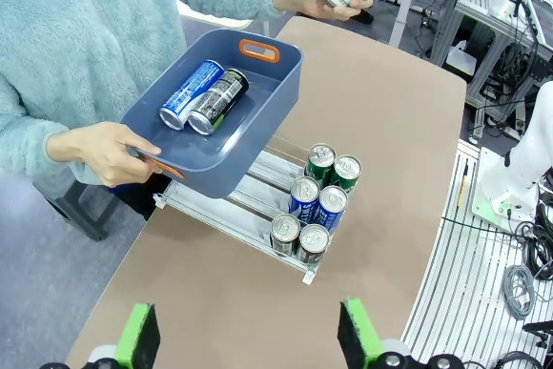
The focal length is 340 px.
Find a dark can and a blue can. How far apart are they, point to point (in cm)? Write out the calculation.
Dark can: pixel (211, 110), depth: about 51.7 cm
Blue can: pixel (176, 108), depth: about 52.4 cm
Difference across the image: about 5.6 cm
Depth difference = 52.4 - 51.7 = 0.7 cm
Straight-line distance = sqrt(difference across the image^2 + depth difference^2) = sqrt(5.6^2 + 0.7^2) = 5.6 cm
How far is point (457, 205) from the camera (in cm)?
85.2
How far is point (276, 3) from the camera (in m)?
0.550
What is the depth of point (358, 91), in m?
0.854
